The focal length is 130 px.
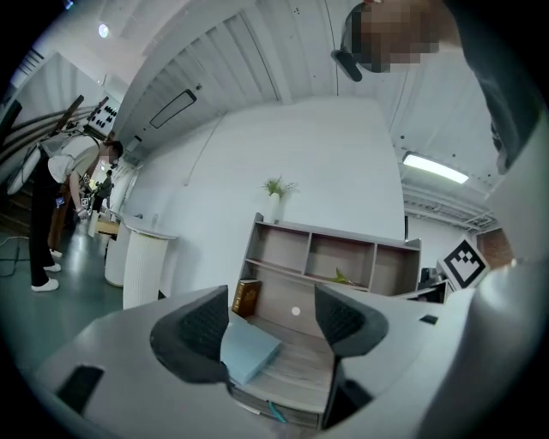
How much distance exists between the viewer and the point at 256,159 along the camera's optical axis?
1.07m

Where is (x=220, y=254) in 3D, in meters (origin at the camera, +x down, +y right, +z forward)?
(0.236, -0.385, 0.904)

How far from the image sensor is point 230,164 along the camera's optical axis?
3.823 ft

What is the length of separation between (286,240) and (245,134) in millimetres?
1253

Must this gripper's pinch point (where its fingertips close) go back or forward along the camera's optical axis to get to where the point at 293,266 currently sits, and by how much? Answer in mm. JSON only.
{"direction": "forward", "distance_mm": 608}

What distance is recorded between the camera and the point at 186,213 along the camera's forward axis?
1.18m

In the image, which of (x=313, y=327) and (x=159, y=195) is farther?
(x=159, y=195)

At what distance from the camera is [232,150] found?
1233 mm

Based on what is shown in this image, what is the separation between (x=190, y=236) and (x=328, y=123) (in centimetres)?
163.5

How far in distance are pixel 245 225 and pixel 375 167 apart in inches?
39.49

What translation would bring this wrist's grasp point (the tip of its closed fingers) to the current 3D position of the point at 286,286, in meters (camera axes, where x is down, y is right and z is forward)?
(0.318, 0.066, 0.586)

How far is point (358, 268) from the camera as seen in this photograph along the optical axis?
603 mm

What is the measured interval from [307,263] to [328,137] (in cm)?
99.1

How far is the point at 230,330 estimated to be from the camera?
415 mm

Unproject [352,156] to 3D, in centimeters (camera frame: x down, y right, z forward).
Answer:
(-48.0, 58.1, 79.5)

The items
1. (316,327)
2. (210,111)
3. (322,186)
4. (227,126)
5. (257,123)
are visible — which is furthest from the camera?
(210,111)

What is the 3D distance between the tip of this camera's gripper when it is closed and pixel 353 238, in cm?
56.1

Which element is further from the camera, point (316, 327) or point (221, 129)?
point (221, 129)

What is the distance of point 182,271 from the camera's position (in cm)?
98.7

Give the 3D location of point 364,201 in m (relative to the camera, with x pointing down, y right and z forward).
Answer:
(-0.131, 0.558, 0.695)

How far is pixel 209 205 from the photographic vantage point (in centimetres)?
108.7

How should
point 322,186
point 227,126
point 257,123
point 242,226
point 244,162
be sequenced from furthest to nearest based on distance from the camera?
point 227,126
point 257,123
point 244,162
point 242,226
point 322,186

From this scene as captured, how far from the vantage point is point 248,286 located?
633mm

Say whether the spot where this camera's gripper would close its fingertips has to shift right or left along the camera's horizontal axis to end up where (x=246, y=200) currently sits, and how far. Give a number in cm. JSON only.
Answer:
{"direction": "left", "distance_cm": 21.0}

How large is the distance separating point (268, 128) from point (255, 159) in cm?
43.8

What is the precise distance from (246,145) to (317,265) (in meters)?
1.25

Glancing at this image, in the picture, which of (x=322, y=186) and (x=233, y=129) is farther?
(x=233, y=129)
